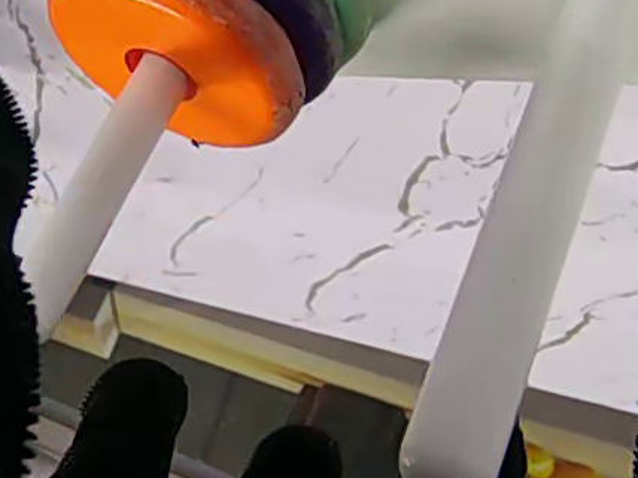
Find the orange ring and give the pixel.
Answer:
[178,43]

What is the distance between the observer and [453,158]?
26.5cm

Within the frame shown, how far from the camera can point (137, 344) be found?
82.8 centimetres

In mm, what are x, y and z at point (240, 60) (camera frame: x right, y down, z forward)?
(-13, -29, 130)

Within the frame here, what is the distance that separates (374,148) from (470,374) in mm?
197

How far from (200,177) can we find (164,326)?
0.47 m

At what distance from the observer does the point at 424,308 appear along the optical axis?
38.3cm

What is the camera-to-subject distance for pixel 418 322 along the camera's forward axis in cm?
40.3

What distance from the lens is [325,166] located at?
30.4 centimetres

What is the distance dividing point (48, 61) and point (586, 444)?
0.47 m

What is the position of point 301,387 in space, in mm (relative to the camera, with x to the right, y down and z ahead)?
(-18, 134, 740)

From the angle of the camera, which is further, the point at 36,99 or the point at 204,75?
the point at 36,99

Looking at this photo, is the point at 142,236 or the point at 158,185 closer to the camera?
the point at 158,185

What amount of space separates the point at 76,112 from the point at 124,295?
1.630 feet

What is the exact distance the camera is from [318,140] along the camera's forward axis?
0.29 meters

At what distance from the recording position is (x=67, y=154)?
16.21 inches

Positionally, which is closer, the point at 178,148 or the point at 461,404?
the point at 461,404

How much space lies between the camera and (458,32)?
6.14 inches
